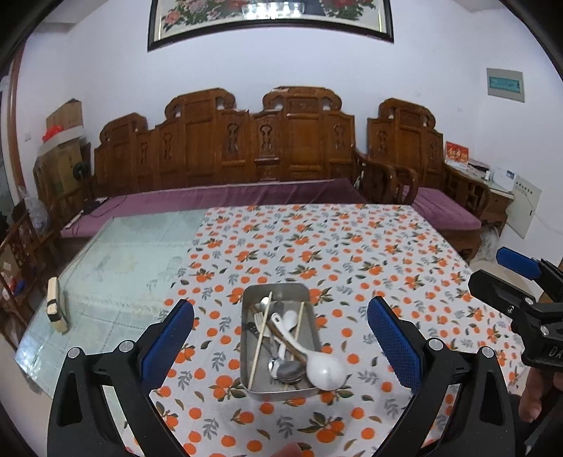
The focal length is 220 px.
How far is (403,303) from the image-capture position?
1.337ft

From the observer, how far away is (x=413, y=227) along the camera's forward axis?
67.3cm

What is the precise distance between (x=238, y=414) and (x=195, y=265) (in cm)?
38.3

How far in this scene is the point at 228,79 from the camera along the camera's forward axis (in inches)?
44.56

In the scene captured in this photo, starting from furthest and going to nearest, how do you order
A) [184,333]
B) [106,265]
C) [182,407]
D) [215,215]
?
[215,215] > [106,265] > [182,407] > [184,333]

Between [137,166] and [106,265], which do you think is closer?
[106,265]

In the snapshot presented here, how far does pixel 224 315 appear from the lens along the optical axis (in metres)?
0.402

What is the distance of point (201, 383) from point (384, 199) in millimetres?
974

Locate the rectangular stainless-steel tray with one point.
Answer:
(277,390)

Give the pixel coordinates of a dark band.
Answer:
(56, 306)

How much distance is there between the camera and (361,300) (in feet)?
1.395

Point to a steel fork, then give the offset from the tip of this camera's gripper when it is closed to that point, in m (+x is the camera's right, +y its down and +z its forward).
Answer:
(259,322), offset (-0.038, 0.112, 0.233)

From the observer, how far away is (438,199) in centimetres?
114.4

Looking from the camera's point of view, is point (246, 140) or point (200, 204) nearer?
point (200, 204)

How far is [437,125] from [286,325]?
1.839 metres

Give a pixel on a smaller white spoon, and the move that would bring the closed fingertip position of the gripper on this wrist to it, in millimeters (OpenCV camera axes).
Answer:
(289, 318), offset (14, 108, 243)

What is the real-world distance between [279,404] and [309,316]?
17.4 centimetres

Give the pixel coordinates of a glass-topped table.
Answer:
(140, 246)

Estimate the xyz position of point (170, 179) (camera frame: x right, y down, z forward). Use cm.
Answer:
(-79.2, -43.0, 135.9)

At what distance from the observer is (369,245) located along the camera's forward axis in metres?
0.589

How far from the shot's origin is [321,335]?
36.2 cm

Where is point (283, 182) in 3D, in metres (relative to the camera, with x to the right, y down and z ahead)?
(0.014, -0.356, 1.337)
